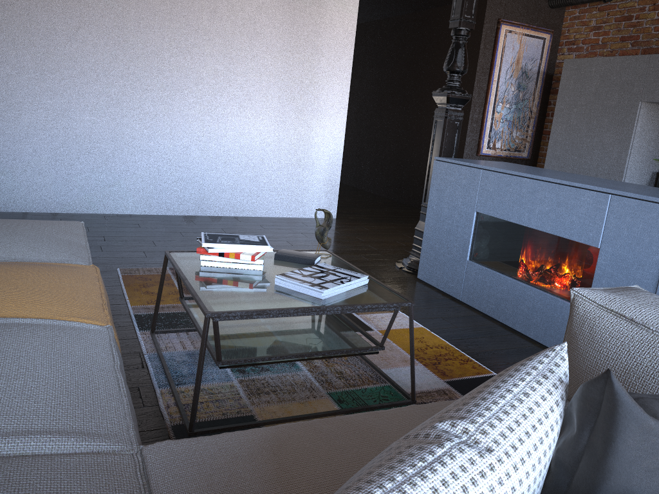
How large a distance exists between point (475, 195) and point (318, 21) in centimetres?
286

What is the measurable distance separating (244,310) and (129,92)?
3.67 m

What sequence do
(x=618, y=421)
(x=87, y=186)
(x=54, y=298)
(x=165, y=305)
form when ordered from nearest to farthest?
(x=618, y=421) → (x=54, y=298) → (x=165, y=305) → (x=87, y=186)

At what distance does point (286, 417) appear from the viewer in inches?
75.3

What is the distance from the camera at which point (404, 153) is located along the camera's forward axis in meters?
7.51

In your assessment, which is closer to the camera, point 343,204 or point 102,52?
point 102,52

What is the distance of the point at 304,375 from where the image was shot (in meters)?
2.29

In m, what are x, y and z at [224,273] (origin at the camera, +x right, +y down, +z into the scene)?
(-0.40, 0.09, 2.18)

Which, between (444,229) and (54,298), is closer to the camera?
(54,298)

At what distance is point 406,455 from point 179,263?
178cm

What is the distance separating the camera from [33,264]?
2.11 metres

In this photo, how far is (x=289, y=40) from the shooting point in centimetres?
527

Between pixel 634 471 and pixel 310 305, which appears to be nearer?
pixel 634 471

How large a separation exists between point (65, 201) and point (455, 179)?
3.28 meters

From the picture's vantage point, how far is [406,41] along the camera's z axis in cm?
745

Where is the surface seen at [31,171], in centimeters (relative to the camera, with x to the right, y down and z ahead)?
(-243, -65, 466)

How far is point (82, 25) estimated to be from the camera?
14.9 feet

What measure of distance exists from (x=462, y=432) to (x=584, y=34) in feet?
22.1

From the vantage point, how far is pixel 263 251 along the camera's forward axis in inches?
90.3

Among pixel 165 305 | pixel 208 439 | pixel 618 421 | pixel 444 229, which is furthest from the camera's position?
pixel 444 229

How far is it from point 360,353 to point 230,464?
42.3 inches

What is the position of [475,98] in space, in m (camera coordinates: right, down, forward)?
(1.61, -1.67, 6.28)

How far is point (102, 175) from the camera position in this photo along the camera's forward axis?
4893 mm
